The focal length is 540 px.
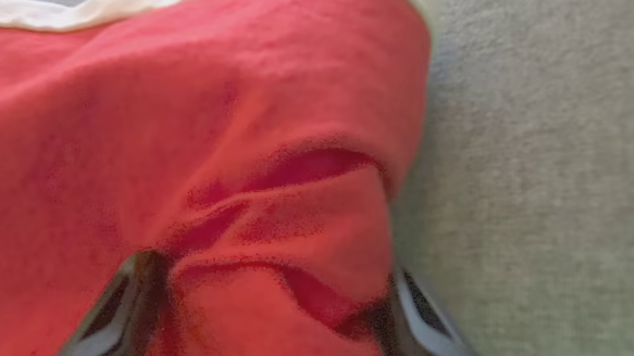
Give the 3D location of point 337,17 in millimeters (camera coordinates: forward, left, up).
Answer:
(97, -4, 29)

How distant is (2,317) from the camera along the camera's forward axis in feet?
0.314

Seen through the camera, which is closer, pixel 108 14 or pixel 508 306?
pixel 508 306

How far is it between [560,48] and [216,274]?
0.086 meters

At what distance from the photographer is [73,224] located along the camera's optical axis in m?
0.098

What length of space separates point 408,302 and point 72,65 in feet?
0.238

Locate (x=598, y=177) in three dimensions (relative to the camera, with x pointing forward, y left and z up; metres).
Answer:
(0.099, -0.049, 0.000)

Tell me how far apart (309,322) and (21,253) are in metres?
0.060

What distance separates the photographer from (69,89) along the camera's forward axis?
0.093 meters

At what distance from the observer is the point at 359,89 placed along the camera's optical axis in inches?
3.50

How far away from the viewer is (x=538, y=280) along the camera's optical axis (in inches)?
3.71

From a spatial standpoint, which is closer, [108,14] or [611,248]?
[611,248]

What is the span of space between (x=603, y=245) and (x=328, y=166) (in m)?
0.047

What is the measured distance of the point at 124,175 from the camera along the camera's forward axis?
94 millimetres

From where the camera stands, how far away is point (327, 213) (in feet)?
0.268

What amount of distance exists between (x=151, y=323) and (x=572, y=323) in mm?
68

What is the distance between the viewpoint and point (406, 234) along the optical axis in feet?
0.357

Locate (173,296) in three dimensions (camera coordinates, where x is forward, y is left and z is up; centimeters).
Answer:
(8.6, 2.4, -2.0)

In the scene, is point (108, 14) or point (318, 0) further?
point (108, 14)

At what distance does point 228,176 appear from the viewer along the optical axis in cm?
8.3

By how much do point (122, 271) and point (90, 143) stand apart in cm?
2.4
